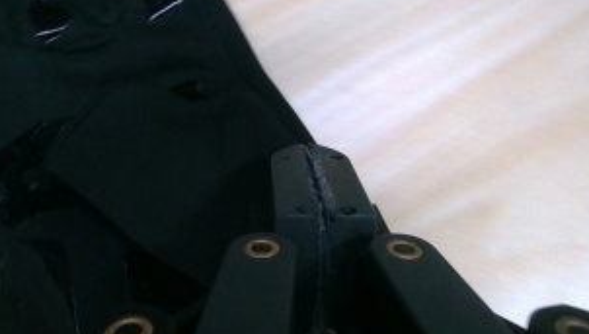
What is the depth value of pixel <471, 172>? About 12.4 cm.
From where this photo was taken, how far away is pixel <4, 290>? About 9.1 cm.
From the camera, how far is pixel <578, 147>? About 12.9 cm.
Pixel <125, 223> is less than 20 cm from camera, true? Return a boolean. True
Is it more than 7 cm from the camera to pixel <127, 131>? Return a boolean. True
